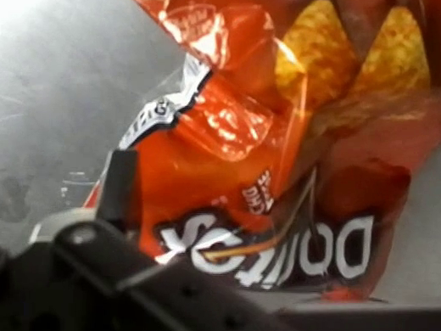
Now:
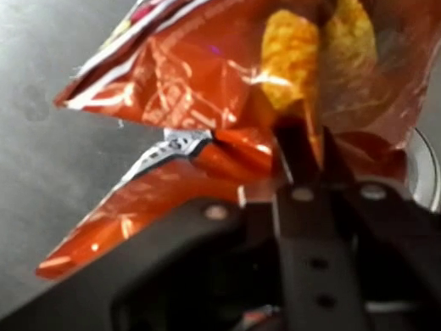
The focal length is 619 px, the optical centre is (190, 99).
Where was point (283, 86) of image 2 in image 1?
moved
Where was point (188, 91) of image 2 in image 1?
moved
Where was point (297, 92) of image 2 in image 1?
moved
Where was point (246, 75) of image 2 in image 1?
moved
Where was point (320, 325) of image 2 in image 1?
on the gripper
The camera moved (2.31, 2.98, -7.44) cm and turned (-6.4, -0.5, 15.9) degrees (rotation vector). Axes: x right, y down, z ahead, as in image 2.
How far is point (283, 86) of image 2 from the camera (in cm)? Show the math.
In image 1: it moved, so can't triangulate
Depth by eye ≈ 14.9 cm
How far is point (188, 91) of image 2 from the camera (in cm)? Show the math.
In image 1: it moved, so can't triangulate
Depth by eye ≈ 15.9 cm
